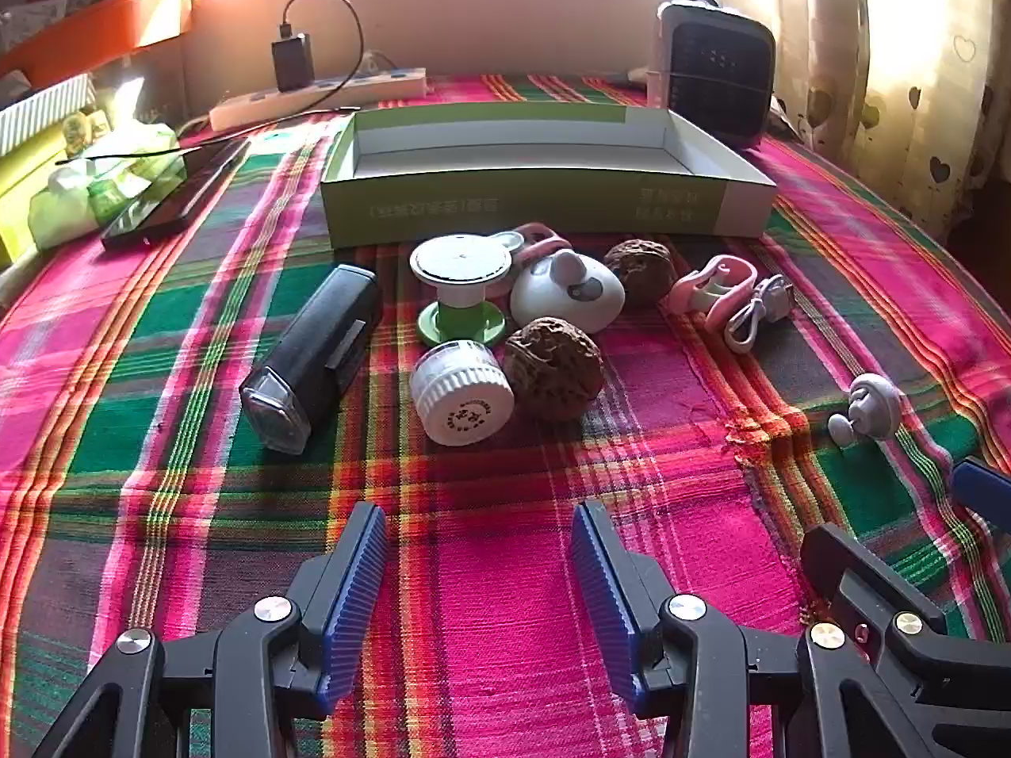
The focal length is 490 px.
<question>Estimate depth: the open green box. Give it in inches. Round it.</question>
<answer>9 inches</answer>
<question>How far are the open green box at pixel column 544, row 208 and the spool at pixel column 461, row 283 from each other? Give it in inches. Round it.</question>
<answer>4 inches</answer>
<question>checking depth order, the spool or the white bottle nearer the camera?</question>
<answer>the white bottle</answer>
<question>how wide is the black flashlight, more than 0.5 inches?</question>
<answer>yes</answer>
